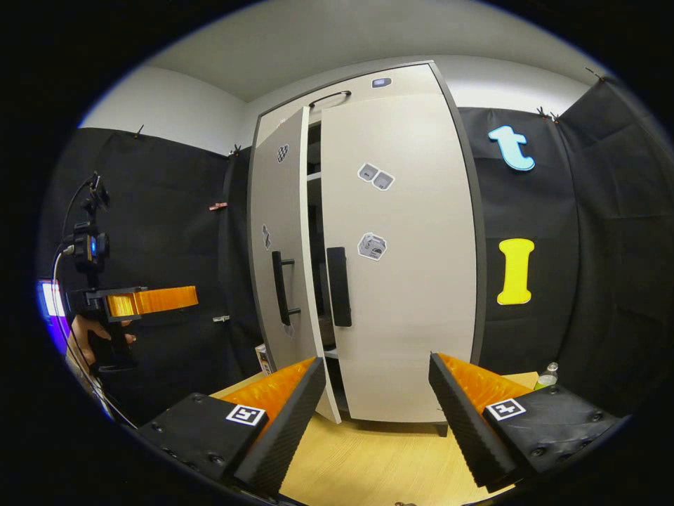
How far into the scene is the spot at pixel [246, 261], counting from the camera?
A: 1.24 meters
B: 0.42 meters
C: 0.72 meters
A
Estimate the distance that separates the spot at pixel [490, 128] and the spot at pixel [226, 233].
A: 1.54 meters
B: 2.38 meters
A
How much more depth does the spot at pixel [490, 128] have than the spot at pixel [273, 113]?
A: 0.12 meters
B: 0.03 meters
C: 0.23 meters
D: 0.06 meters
A
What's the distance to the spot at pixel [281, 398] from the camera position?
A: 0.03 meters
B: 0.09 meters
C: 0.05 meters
B
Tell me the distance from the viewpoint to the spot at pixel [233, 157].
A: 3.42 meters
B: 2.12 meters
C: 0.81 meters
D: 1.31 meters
D
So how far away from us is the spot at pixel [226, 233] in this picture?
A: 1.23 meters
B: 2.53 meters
A
